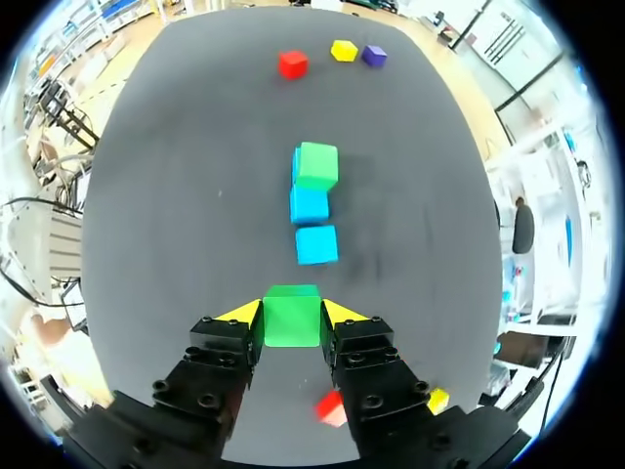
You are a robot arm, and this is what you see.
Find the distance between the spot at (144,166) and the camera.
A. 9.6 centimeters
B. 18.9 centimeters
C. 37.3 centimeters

B

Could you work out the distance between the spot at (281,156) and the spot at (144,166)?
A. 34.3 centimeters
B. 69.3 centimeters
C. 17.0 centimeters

C

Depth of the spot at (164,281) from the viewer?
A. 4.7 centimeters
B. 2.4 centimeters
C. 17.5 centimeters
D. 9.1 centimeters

C

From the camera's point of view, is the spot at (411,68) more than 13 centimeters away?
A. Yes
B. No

A

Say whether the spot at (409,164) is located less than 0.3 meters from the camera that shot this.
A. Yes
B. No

A

